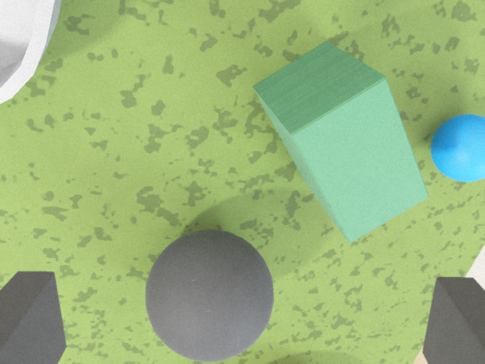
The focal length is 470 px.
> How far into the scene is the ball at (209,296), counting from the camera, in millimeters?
The camera is 228 mm from the ball at (209,296).
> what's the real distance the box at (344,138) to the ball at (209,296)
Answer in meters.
The distance is about 0.100 m.
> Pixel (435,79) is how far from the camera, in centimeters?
27.2 cm.
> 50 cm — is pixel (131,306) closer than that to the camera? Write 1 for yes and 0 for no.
1
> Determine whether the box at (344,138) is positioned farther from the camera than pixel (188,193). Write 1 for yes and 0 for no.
0
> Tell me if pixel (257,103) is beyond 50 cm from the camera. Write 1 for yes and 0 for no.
0
